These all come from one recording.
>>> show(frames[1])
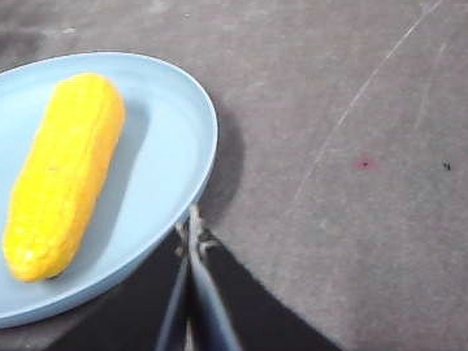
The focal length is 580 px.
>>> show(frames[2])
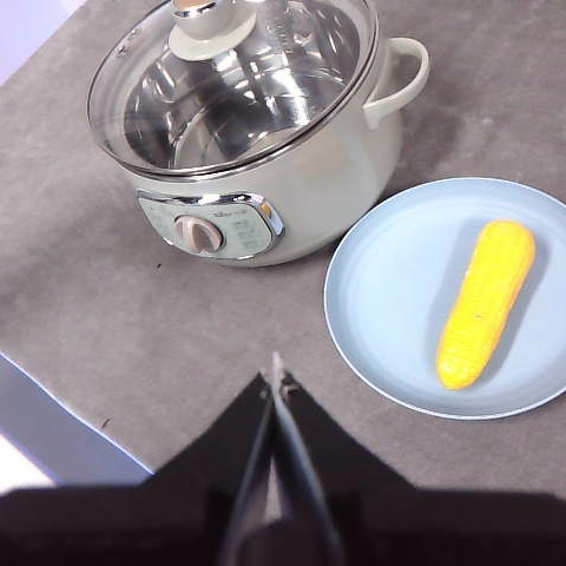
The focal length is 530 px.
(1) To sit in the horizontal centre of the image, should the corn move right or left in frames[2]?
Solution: Left
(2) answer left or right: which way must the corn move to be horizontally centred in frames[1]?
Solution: Right
